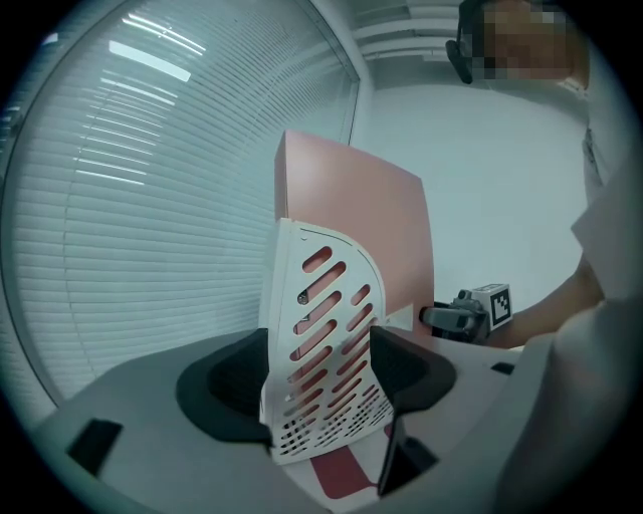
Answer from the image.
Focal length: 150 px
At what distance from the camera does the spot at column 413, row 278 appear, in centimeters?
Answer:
18.2cm
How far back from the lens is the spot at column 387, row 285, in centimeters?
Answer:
12.8cm
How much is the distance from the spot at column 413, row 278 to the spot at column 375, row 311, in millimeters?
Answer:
103mm
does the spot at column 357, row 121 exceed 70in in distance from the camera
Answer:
no
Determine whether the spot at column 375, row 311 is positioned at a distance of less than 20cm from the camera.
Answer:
yes
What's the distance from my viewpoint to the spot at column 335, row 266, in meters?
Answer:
0.107m
